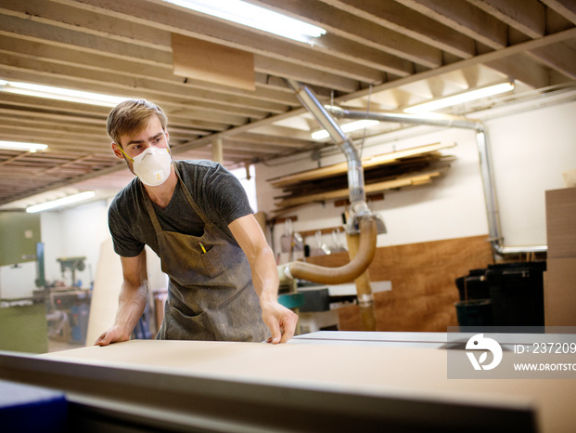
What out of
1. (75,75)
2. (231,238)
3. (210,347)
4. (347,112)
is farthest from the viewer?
(347,112)

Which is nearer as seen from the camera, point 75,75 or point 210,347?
point 210,347

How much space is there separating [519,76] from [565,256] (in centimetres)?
265

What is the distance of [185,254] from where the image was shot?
70.0 inches

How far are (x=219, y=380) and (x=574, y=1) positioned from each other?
150 inches

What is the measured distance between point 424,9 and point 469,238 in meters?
3.41

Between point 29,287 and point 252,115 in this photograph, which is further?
point 29,287

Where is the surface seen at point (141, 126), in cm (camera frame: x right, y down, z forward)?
(-48, -29, 162)

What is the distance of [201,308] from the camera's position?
1.74 metres

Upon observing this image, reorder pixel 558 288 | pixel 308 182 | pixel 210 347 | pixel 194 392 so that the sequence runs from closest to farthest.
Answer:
pixel 194 392, pixel 210 347, pixel 558 288, pixel 308 182

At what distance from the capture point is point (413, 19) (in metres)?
3.44

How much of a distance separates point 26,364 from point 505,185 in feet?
18.3

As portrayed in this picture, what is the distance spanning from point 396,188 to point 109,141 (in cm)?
364

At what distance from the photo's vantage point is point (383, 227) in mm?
5641

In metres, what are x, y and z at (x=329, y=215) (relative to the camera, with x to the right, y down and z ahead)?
(0.60, -0.02, 7.05)

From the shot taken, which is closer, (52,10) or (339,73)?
(52,10)

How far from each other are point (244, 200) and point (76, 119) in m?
3.94

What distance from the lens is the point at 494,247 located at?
5504 mm

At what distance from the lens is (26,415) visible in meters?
0.71

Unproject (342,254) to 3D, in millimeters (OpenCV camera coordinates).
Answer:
(743, 509, 6635)

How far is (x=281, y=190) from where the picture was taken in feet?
25.2

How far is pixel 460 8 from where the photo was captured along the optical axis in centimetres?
337

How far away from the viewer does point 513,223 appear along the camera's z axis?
5.56 m
